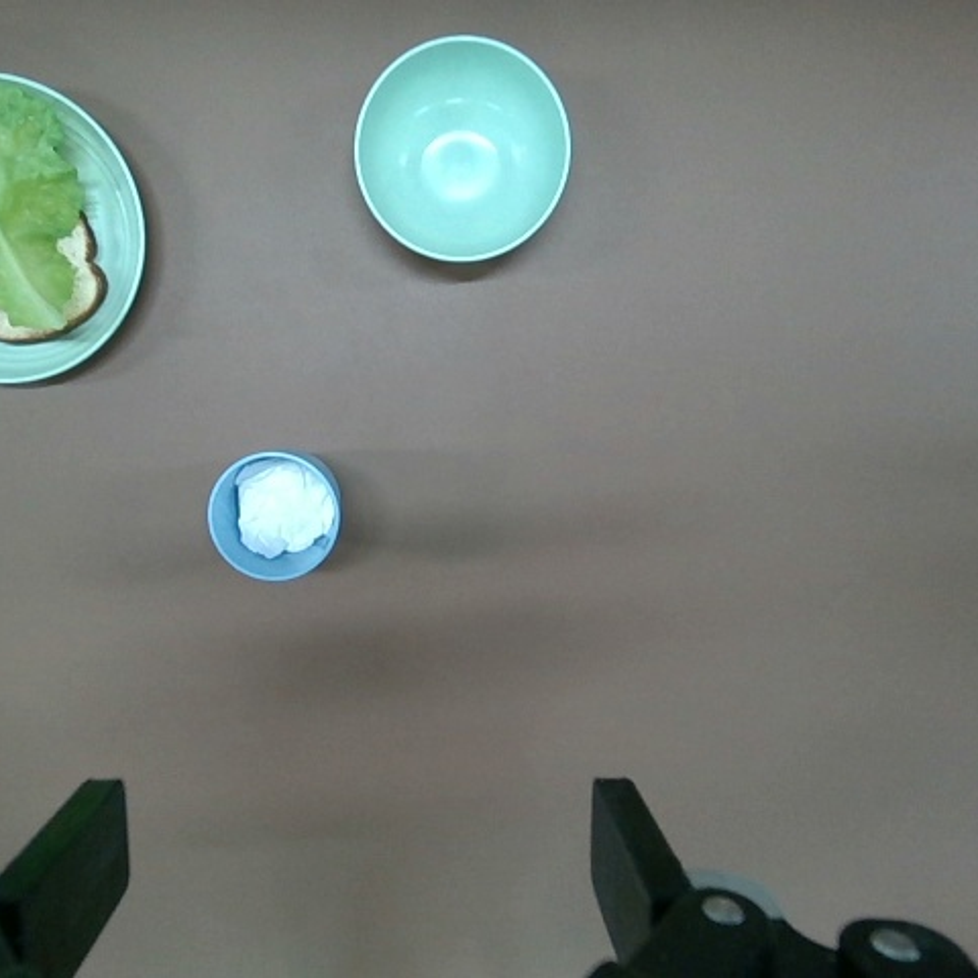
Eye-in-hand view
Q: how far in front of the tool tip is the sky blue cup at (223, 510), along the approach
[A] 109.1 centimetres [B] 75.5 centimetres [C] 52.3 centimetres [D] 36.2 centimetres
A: [D] 36.2 centimetres
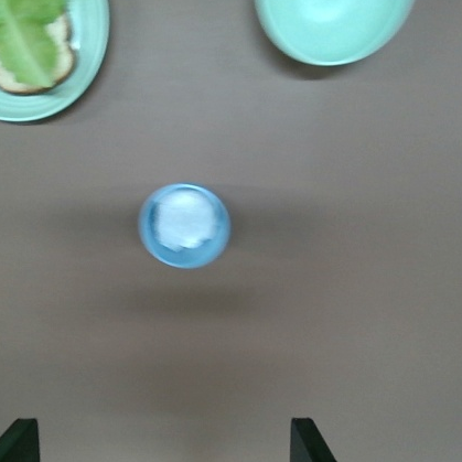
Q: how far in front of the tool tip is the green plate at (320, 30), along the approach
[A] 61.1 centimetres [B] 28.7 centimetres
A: [B] 28.7 centimetres
